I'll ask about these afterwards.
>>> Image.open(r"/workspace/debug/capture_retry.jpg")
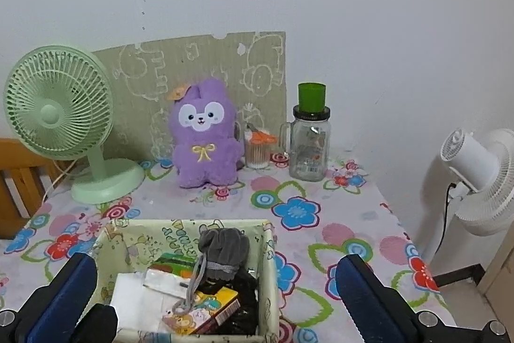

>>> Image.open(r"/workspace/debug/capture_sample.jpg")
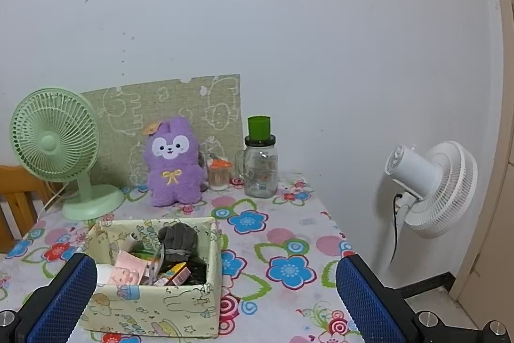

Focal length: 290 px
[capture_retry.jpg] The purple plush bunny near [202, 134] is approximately 13 cm in width.
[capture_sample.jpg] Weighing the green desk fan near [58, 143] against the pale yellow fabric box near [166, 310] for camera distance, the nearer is the pale yellow fabric box.
